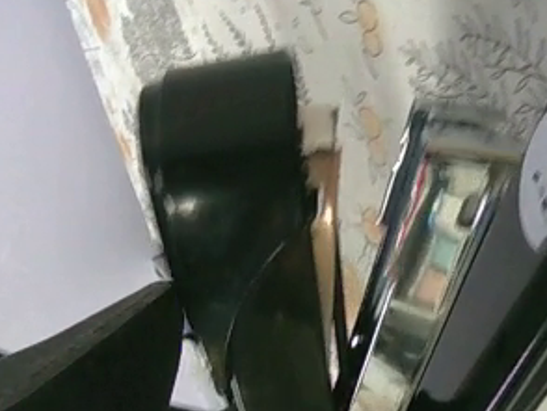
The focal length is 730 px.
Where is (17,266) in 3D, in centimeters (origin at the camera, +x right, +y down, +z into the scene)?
(-25.2, 6.2, 77.7)

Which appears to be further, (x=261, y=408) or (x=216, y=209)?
(x=261, y=408)

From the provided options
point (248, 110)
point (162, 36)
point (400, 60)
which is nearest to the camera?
point (248, 110)

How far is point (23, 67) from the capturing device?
732 mm

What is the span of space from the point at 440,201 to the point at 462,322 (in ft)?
0.103

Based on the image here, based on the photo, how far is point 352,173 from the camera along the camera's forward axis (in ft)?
0.839

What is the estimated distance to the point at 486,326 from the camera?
140mm

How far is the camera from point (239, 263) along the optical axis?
0.404ft

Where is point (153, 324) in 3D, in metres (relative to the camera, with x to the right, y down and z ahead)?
(-0.021, 0.021, 0.136)

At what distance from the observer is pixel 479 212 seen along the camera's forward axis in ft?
0.426

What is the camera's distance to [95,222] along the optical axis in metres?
0.796

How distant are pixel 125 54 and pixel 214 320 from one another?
0.426m

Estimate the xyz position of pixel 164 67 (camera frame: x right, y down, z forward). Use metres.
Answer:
(-0.062, -0.081, 0.443)

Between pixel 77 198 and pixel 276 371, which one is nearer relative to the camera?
pixel 276 371

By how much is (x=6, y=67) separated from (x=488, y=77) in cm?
64.2

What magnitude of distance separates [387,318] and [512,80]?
6.0 cm

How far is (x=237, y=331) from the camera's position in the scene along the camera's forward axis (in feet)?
0.438

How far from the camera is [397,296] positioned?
14.5 cm

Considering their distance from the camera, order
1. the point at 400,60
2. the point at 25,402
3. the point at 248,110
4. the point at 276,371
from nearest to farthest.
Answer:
the point at 25,402 < the point at 248,110 < the point at 276,371 < the point at 400,60

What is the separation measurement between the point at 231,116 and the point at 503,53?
74mm

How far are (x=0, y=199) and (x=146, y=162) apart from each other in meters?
0.682

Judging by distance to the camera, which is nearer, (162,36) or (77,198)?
(162,36)

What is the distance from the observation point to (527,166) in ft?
0.427
